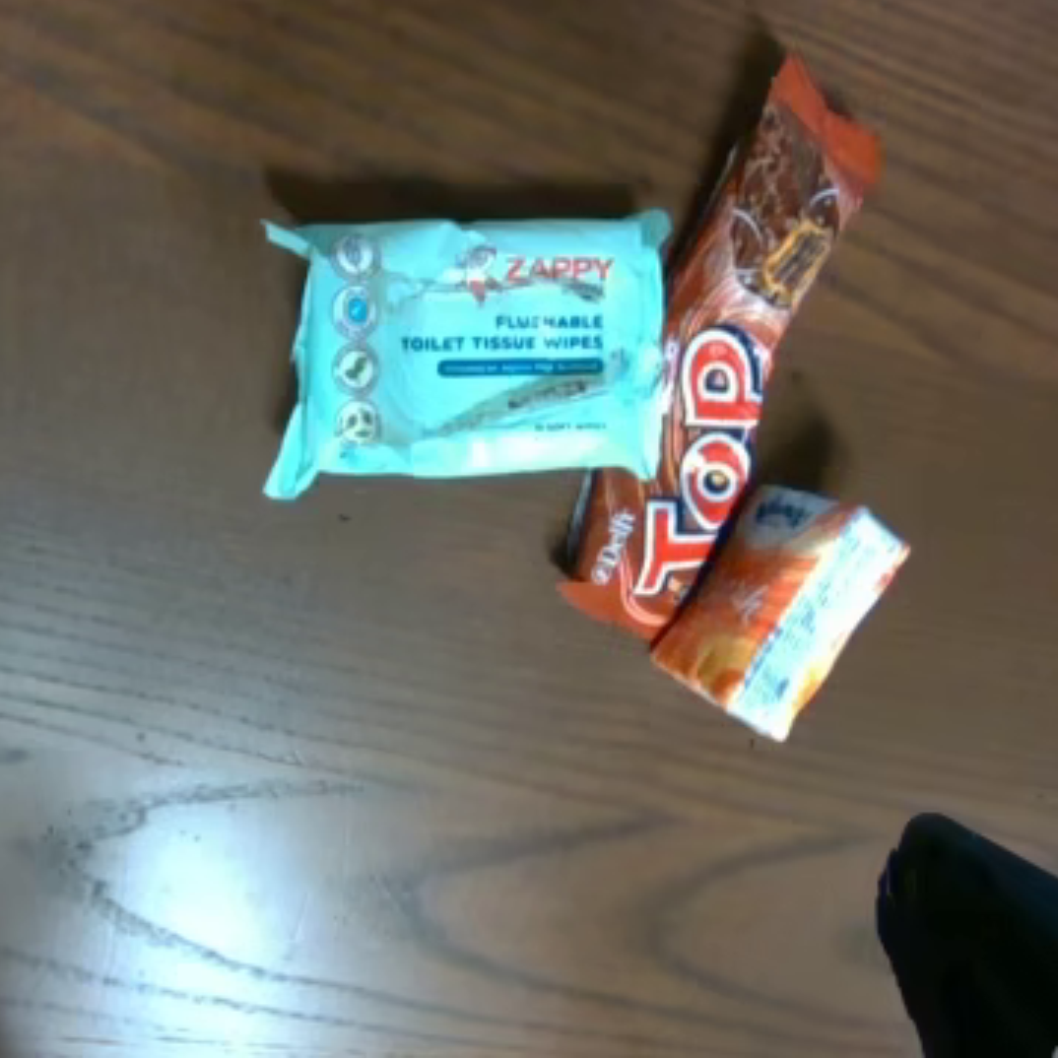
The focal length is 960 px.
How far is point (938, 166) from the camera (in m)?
0.33
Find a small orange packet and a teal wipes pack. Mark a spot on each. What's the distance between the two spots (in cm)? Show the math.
Small orange packet: at (811, 557), depth ~ 28.5 cm
Teal wipes pack: at (483, 323), depth ~ 27.4 cm
Offset in the image plane ~ 11.9 cm
Depth offset = 28.5 - 27.4 = 1.1 cm
Distance = sqrt(offset in the image plane**2 + depth offset**2) = sqrt(11.9**2 + 1.1**2) = 12.0 cm
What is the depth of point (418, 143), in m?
0.29
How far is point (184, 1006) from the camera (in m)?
0.32
